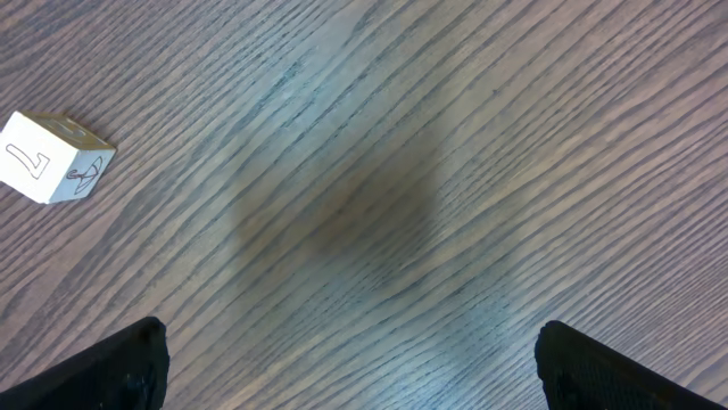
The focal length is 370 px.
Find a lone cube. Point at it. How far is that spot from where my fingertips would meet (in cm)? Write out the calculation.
Where the fingertips would meet: at (359, 339), depth ≈ 9.5 cm
Lone cube: at (51, 161), depth ≈ 16.0 cm
Forward = object depth - fingertip depth = 16.0 - 9.5 = 6.5 cm
Right of the fingertips ≈ -13.5 cm
Down from the fingertips ≈ -5.3 cm
Total distance = sqrt(forward^2 + right^2 + down^2) = sqrt(6.5^2 + (-13.5)^2 + (-5.3)^2) = 15.9 cm
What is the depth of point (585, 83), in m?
0.20
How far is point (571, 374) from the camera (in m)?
0.08
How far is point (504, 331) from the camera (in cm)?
21.5
